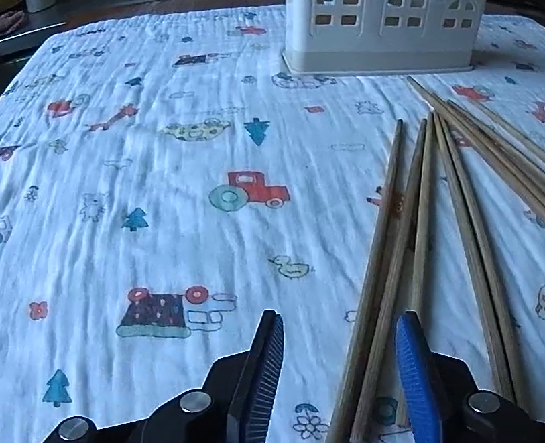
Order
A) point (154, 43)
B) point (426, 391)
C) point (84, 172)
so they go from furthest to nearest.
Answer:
point (154, 43), point (84, 172), point (426, 391)

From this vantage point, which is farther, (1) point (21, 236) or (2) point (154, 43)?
(2) point (154, 43)

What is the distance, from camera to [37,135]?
0.987 ft

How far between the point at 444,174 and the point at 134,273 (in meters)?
0.195

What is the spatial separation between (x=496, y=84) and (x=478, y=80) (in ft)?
0.064

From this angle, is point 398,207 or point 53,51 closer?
point 398,207

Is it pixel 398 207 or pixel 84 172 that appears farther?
pixel 84 172

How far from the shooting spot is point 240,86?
0.337 meters

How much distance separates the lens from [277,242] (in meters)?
0.214

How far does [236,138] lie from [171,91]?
3.95 inches

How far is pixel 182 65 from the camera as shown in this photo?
376 mm

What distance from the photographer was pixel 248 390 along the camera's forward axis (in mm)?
83

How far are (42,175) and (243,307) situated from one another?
0.183 meters

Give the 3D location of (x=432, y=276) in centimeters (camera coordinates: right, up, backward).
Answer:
(7.9, -2.8, -19.5)

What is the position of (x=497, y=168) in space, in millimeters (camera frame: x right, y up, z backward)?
(149, 36, -244)

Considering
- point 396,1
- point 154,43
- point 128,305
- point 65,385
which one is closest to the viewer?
point 65,385

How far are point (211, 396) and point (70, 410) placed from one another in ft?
0.365

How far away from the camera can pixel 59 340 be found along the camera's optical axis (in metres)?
0.175

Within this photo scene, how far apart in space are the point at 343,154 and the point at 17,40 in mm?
651

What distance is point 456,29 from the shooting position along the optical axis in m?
0.334

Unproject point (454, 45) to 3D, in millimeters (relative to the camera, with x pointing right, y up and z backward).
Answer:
(171, 173, -348)

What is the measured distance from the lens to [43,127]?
31.1 cm

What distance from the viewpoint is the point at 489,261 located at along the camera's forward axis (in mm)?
191
